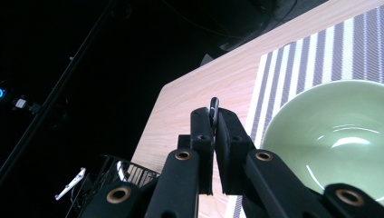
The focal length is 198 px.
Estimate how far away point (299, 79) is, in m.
0.30
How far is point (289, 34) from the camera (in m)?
0.36
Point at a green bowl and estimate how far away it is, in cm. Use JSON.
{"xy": [337, 136], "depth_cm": 20.7}
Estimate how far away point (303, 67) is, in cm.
30.2
